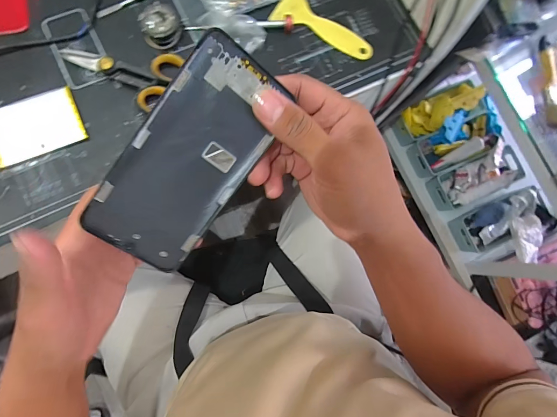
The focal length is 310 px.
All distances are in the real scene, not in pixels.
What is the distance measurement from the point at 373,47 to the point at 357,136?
23.2 cm

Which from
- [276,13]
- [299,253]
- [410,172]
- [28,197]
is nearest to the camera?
[28,197]

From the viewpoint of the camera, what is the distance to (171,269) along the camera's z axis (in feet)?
0.729

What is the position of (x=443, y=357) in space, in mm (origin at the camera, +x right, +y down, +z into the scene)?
(153, 139, 291)

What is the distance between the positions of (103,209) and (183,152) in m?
0.064

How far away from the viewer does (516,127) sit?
60.1 cm

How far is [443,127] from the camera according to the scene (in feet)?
2.620

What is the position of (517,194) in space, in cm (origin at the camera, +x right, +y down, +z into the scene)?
(60.8, -3.7, 80.9)

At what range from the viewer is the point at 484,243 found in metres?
0.832

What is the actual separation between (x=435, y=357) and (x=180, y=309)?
0.355m

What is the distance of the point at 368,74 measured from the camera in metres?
0.368

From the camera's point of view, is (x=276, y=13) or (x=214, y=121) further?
(x=276, y=13)

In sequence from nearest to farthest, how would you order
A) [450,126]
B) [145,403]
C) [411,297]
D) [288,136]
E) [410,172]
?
[288,136], [411,297], [145,403], [450,126], [410,172]

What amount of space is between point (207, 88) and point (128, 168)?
7.2 cm

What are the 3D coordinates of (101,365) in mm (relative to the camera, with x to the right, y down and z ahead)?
(-268, 237, 452)

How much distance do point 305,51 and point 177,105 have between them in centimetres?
23.6

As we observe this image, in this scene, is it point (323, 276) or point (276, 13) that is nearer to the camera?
point (276, 13)

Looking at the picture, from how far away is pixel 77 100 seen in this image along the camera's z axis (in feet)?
1.052

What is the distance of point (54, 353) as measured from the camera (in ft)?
0.652

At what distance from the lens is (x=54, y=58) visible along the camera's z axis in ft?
1.082

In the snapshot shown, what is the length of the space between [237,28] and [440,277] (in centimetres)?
31.8

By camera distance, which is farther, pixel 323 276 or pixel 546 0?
pixel 546 0

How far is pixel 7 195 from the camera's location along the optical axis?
30.3 centimetres
